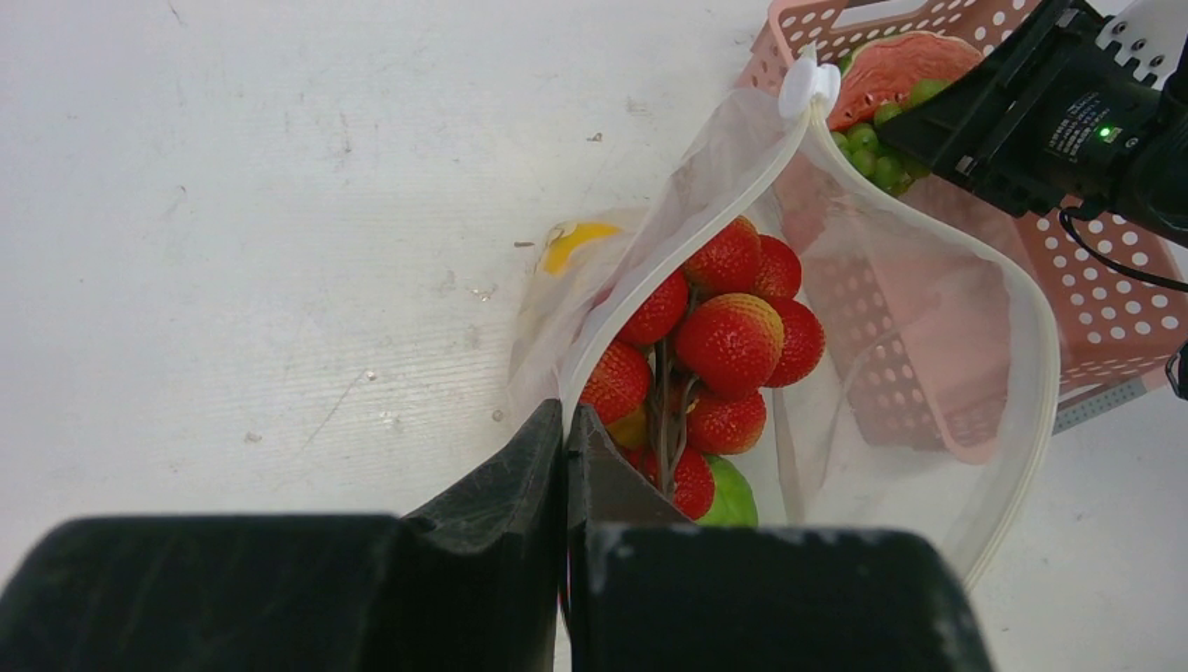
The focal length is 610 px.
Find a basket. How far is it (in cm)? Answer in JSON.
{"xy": [1120, 315], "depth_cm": 40.4}
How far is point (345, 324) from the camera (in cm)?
35.8
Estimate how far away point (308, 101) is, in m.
0.378
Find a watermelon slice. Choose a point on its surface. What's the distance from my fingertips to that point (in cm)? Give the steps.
Where the fingertips would meet: pixel (569, 412), depth ≈ 14.9 cm
Watermelon slice: pixel (901, 59), depth ≈ 41.9 cm
Forward = object depth − fingertip depth = 41.9 − 14.9 = 27.0 cm
Right of the fingertips ≈ 22.2 cm
Down from the fingertips ≈ -21.5 cm
Distance = √(forward² + right² + down²) = √(27.0² + 22.2² + (-21.5)²) = 41.0 cm
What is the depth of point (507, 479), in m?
0.093
